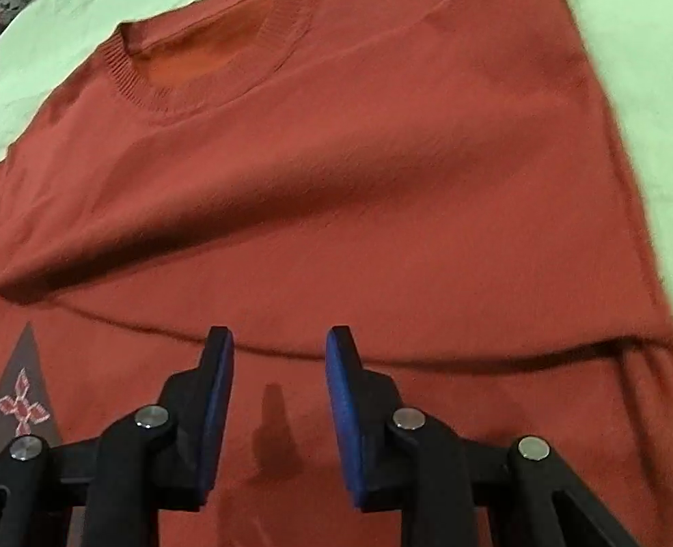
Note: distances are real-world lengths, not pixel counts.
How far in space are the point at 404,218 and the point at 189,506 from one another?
0.438ft

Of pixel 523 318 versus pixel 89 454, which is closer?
pixel 89 454

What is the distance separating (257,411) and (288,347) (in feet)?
0.108

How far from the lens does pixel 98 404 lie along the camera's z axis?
0.668 ft

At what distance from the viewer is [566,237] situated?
0.142m

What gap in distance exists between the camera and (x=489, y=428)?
14.0cm

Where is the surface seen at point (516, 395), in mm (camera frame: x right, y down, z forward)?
(66, 45, 139)

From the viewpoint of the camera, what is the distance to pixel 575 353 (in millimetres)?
138

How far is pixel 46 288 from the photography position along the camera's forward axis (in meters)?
0.234

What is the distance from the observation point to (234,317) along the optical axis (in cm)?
18.7

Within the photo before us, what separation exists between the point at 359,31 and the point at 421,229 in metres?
0.118

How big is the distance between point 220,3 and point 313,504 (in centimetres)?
30.0

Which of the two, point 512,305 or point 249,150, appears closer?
point 512,305

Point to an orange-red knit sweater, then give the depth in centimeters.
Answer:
[316, 163], 18.9 centimeters

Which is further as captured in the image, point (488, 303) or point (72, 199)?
point (72, 199)

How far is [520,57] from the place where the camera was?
16.1 centimetres

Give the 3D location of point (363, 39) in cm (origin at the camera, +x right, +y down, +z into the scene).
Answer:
(1.8, -12.2, 19.8)

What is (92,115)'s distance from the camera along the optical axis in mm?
261
